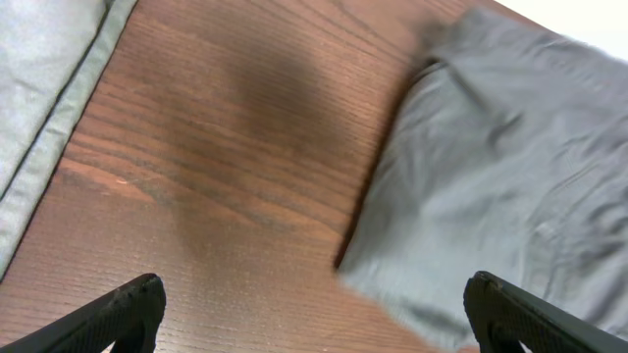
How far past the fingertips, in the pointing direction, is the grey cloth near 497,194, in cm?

About 21.2cm.

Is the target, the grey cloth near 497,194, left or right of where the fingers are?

I'd say right.

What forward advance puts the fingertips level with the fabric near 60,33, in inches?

Around 6.6in to go.

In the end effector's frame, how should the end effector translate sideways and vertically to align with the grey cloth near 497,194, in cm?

The gripper should go 18.4cm to the right and 8.6cm down.

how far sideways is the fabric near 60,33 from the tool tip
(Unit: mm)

Maybe 176mm to the left.

